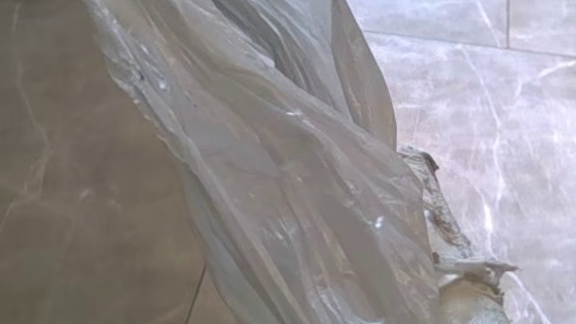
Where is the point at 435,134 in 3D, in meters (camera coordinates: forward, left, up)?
(1.041, -0.239, 0.044)

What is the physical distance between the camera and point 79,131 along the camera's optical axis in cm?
106.7

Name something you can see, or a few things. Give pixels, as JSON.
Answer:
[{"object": "trash bag", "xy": [271, 168]}]

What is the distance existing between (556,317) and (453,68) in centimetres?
50.1

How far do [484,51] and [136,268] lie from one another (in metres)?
0.729

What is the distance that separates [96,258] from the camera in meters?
0.901

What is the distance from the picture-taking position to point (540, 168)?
0.991 metres

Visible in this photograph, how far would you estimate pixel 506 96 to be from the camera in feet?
3.609

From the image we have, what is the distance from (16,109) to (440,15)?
31.13 inches

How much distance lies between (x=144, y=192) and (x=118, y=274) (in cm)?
14.5

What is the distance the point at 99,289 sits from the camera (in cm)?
86.6

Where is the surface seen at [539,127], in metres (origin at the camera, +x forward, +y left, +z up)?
(1.048, -0.414, 0.056)

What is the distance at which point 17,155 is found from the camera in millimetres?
1033

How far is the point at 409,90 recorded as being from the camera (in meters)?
1.112

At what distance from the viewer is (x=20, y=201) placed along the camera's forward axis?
973 millimetres
